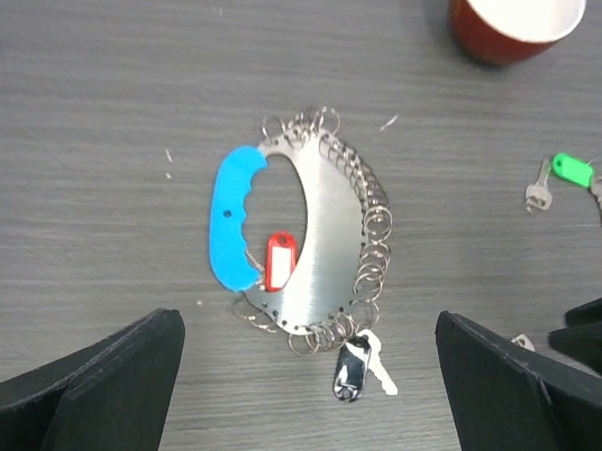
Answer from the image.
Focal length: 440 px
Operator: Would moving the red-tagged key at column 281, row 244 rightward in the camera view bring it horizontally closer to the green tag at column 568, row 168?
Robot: Yes.
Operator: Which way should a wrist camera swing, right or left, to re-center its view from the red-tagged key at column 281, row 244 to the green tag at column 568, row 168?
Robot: Right.
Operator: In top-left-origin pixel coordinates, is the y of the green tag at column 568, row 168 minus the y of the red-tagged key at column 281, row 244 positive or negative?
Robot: Negative.
